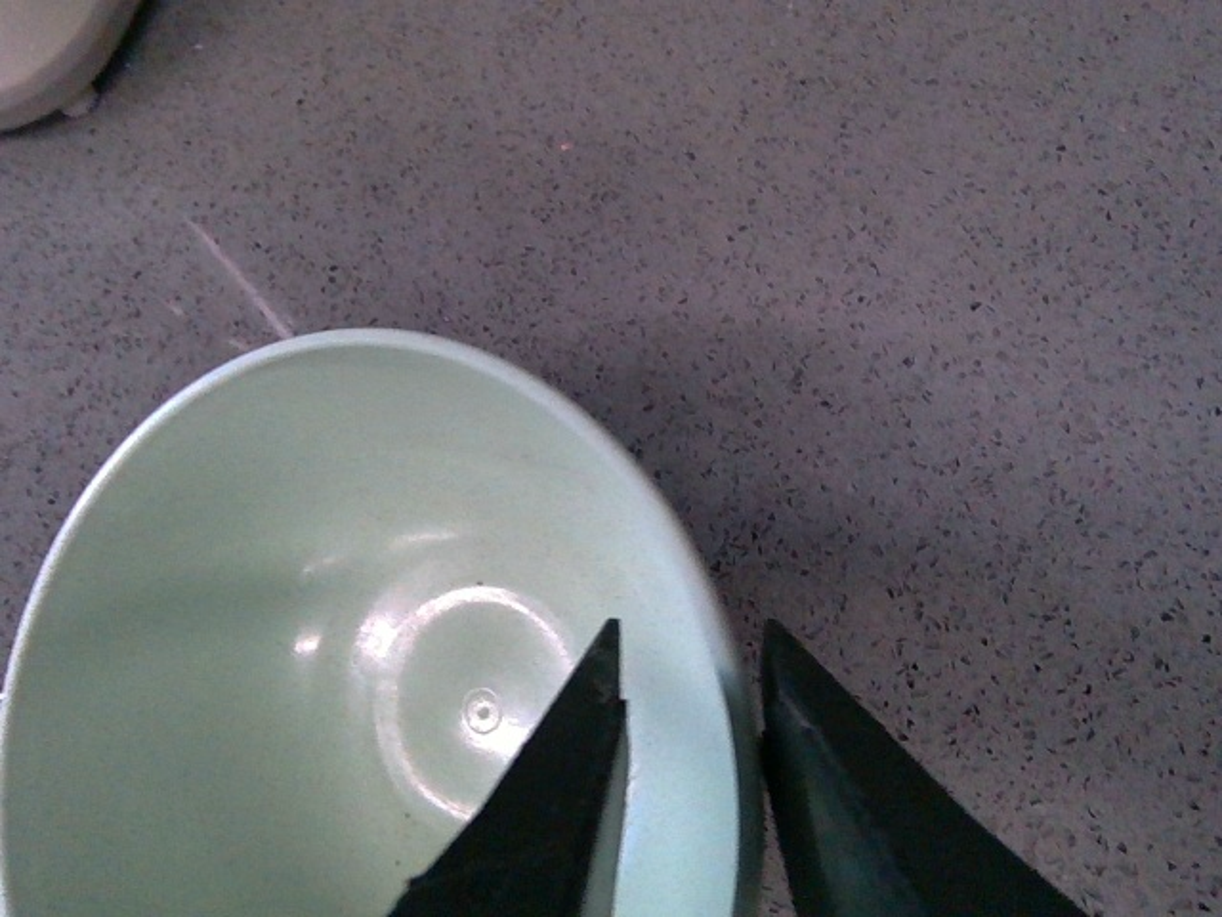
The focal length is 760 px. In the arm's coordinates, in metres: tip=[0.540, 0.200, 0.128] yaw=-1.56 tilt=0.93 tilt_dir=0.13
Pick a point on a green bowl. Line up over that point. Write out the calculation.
Green bowl: at (333, 581)
Where the gripper would land: (671, 638)
Offset right in the image ≈ -0.074 m
Offset up in the image ≈ 0.021 m
Image right, in the arm's axes = (cos(yaw), sin(yaw)) = (cos(-1.56), sin(-1.56)) = (0.011, -1.000)
Image up, in the arm's axes = (-sin(yaw), cos(yaw)) = (1.000, 0.011)
Move = offset right × image right + offset up × image up = -0.074 × (0.011, -1.000) + 0.021 × (1.000, 0.011) = (0.020, 0.074) m
New position = tip + move = (0.540, 0.200) + (0.020, 0.074) = (0.560, 0.274) m
Distance to move = √(0.020² + 0.074²) = 0.077 m
Lined up before moving (within 0.02 m)? 0.077 ≥ 0.02, so no
